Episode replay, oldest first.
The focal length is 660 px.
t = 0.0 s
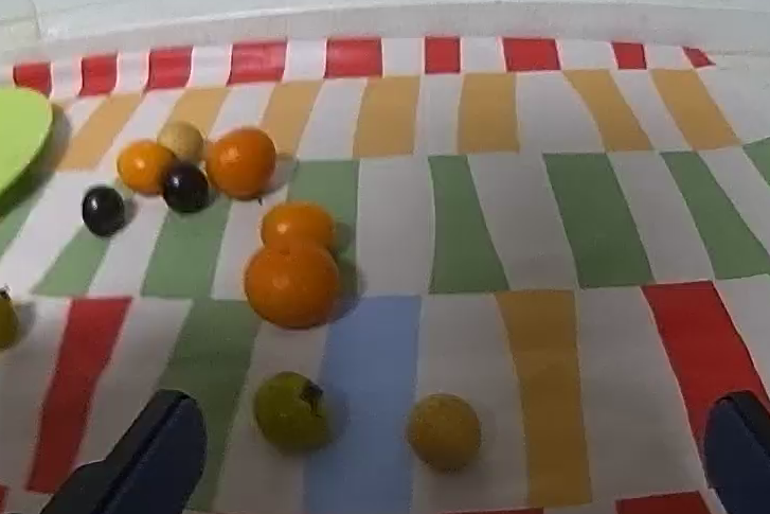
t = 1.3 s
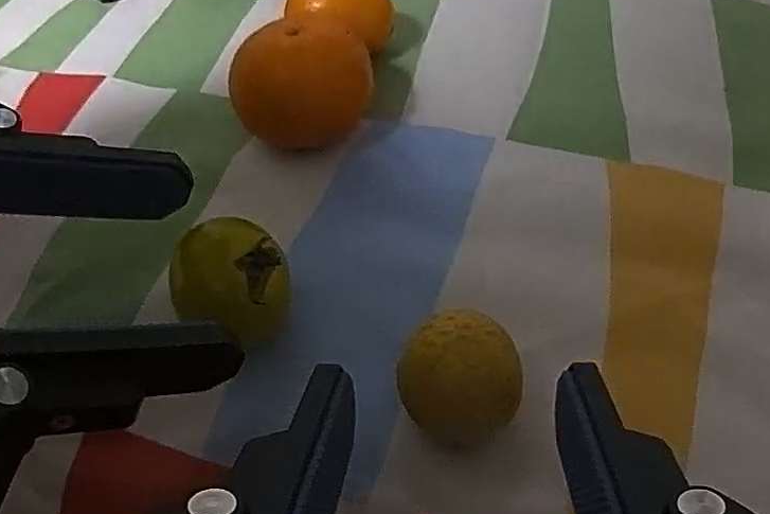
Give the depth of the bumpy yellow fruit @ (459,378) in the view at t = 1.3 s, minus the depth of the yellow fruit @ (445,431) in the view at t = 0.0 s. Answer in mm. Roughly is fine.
-92 millimetres
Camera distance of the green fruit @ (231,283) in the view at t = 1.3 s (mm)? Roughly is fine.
131 millimetres
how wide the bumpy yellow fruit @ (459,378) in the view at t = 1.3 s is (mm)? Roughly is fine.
26 millimetres
